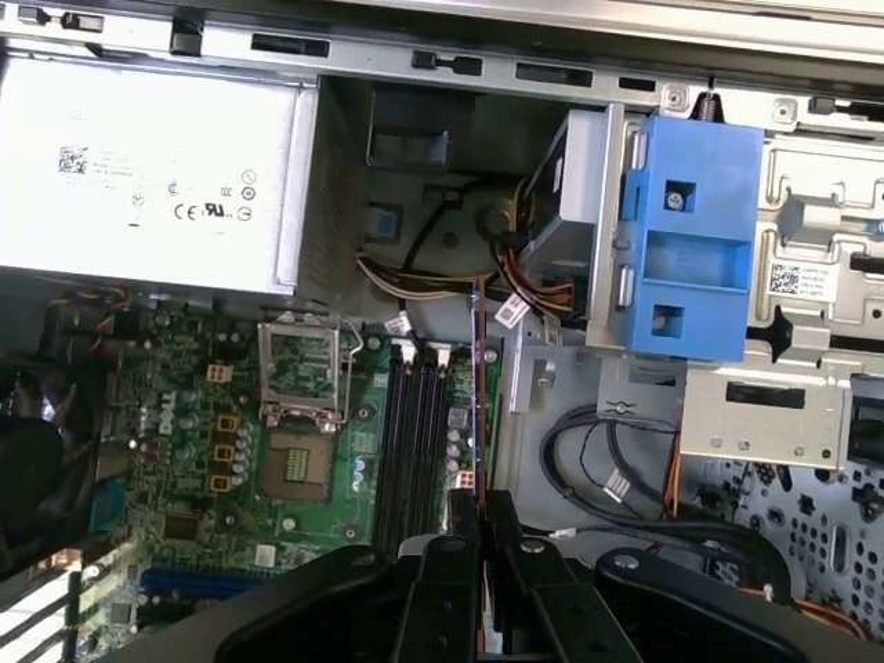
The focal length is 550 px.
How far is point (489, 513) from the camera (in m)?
0.14
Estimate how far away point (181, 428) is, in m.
0.34
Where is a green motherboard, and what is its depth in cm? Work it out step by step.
Location: (241, 493)
Edge pixels: (109, 481), (375, 513)
Span in pixels = sqrt((375 - 109)^2 + (513 - 481)^2) = 268 px
Actual span: about 16.3 cm
Depth = focal length * actual span / span in pixels = 550 * 16.3 / 268 = 33.5 cm
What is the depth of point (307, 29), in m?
0.19
